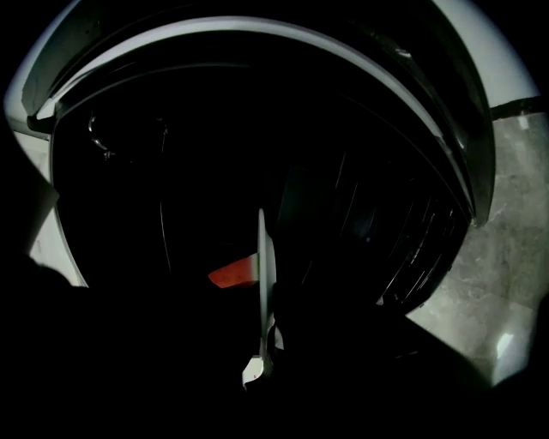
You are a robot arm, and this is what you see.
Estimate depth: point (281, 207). 39.9cm
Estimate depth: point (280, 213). 40.3cm
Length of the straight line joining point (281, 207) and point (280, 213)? 2.0cm
